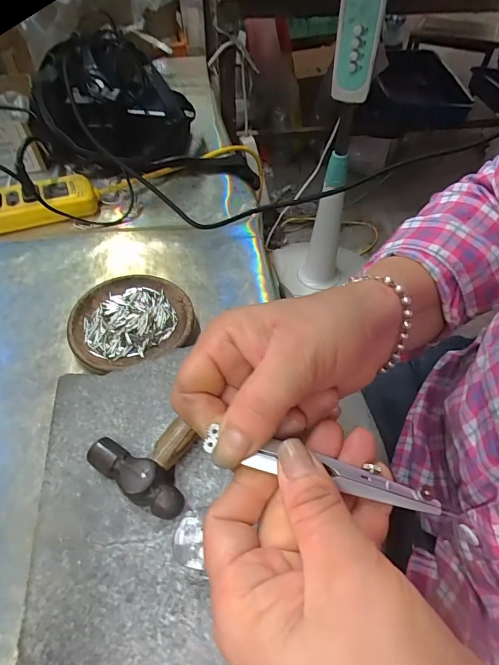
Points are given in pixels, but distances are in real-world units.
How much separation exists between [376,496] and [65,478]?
18.5 cm

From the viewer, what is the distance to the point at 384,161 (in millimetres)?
1468

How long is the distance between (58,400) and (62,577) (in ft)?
0.36

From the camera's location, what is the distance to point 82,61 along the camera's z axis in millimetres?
560

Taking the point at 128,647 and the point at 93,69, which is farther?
the point at 93,69

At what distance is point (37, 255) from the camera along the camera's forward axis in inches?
17.57

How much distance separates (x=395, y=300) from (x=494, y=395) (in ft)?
0.27

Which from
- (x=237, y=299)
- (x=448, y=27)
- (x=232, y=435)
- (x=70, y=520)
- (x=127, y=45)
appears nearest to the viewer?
(x=232, y=435)

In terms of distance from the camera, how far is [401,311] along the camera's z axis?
0.22 metres

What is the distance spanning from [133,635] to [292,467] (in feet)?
0.42

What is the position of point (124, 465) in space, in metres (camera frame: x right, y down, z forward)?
(-0.073, 0.078, 0.236)

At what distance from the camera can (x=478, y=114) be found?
1.32 metres

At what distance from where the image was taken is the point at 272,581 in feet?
0.47

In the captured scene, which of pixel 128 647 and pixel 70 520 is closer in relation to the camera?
pixel 128 647

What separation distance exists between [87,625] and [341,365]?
0.18 meters

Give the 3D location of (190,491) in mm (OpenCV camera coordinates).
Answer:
(-36, 97, 246)

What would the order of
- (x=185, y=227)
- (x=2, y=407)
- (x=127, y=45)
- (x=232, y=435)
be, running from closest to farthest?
1. (x=232, y=435)
2. (x=2, y=407)
3. (x=185, y=227)
4. (x=127, y=45)

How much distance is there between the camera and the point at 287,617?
13.0cm

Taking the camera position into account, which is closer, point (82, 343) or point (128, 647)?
point (128, 647)

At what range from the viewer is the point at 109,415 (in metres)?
0.28

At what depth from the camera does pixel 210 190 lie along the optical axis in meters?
0.55

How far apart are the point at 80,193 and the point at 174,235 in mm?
136

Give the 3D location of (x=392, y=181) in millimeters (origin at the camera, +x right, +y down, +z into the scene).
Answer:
(491, -519, 1388)
